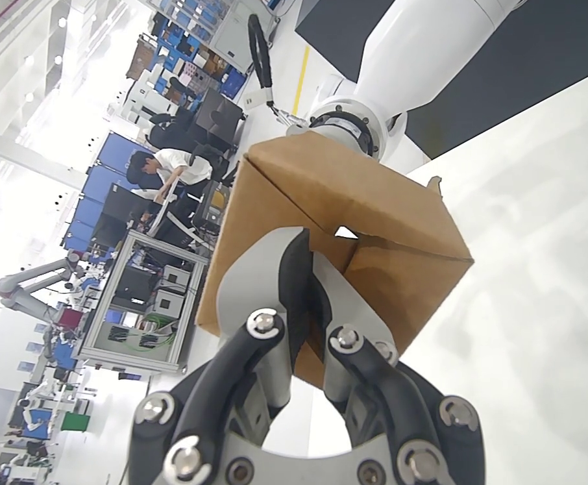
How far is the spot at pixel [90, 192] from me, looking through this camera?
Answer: around 631.0 cm
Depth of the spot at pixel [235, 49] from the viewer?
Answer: around 564.6 cm
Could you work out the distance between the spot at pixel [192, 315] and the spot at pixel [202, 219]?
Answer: around 105.8 cm
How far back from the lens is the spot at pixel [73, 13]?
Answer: around 649.6 cm
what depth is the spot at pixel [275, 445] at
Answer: around 163.6 cm
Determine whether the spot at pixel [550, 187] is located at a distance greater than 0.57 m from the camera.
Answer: no
